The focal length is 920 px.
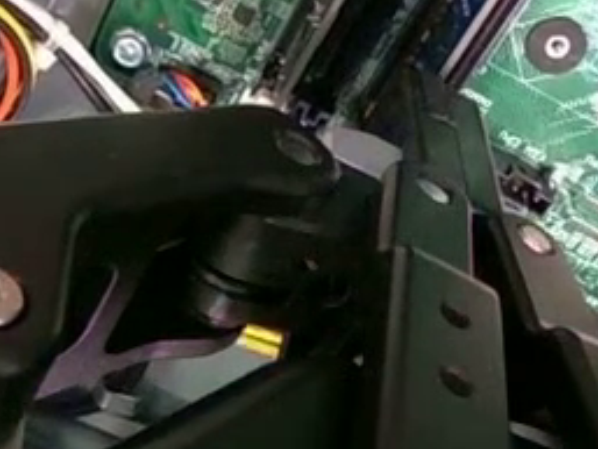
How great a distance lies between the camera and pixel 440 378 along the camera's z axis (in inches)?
3.25

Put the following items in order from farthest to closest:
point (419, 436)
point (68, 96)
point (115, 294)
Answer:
1. point (68, 96)
2. point (115, 294)
3. point (419, 436)

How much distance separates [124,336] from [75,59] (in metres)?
0.09

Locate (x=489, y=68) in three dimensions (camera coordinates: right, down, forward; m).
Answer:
(0.039, -0.032, 0.183)

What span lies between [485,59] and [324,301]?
87 millimetres

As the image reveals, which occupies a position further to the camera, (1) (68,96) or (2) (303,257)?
(1) (68,96)

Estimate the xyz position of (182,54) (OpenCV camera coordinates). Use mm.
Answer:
(-23, -35, 188)

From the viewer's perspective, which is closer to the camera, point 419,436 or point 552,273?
point 419,436

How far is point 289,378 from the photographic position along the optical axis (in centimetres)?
8.6

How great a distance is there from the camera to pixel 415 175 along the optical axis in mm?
121

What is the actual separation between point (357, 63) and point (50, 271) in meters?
0.11

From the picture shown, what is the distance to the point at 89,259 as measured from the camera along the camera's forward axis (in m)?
0.09

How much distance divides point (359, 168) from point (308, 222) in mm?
21

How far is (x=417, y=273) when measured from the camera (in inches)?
3.78

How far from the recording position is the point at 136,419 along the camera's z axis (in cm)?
25.6

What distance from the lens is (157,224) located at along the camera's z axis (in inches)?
3.89

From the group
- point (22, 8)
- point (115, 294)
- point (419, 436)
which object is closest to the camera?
point (419, 436)

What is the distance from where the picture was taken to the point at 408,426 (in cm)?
7.4

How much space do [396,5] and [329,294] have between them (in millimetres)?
81

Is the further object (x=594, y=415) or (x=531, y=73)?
(x=531, y=73)

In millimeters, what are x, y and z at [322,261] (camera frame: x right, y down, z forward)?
(3, 4, 111)

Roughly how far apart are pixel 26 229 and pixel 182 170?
0.02 metres

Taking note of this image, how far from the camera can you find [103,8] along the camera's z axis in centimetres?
19.0
